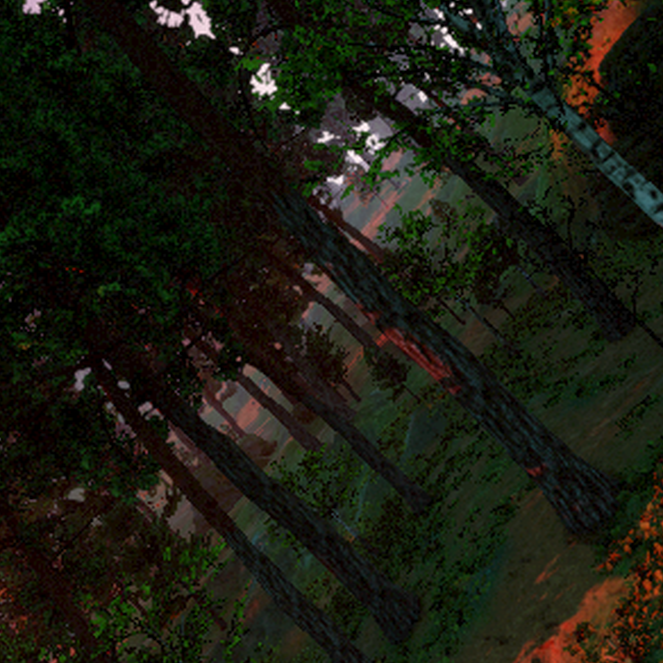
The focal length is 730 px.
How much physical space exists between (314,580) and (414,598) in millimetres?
16464

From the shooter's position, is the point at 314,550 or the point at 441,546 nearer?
the point at 314,550

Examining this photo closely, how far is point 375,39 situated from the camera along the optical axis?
49214 millimetres

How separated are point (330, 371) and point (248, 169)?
31528 mm

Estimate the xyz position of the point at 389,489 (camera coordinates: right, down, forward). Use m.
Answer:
(2.77, 7.17, 35.51)

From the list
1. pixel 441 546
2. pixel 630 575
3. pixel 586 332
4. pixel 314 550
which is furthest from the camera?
pixel 586 332

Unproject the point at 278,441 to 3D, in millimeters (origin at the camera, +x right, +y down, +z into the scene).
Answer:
(-4870, 9759, 69690)

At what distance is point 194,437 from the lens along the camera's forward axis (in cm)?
2171

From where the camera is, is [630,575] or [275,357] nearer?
[630,575]

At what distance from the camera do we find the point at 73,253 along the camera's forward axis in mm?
15887

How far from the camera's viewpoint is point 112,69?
22.3 metres

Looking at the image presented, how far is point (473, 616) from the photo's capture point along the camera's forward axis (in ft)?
62.8

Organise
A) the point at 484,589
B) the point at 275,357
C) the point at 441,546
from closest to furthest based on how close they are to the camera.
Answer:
1. the point at 484,589
2. the point at 441,546
3. the point at 275,357

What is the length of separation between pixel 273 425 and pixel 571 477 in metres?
61.9

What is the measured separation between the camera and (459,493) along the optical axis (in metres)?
24.8

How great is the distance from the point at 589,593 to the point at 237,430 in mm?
61785

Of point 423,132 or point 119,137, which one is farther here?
point 423,132

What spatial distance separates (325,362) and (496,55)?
3291cm

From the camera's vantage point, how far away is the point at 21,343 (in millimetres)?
15752

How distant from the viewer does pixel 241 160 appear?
17.3 meters

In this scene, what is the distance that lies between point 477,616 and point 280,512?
19.6 feet

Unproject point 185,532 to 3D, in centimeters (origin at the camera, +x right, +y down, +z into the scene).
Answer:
(-1362, 1825, 7165)

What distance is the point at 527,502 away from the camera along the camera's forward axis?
67.9 feet
